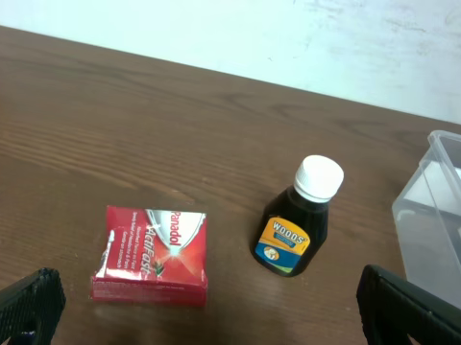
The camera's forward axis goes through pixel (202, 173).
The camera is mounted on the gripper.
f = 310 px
Question: Locate the small dark brown bottle in 3D relative to the camera. Output x, y, z in cm, where the axes are x right, y up, z backward.
Answer: 7.0, -5.1, -24.6

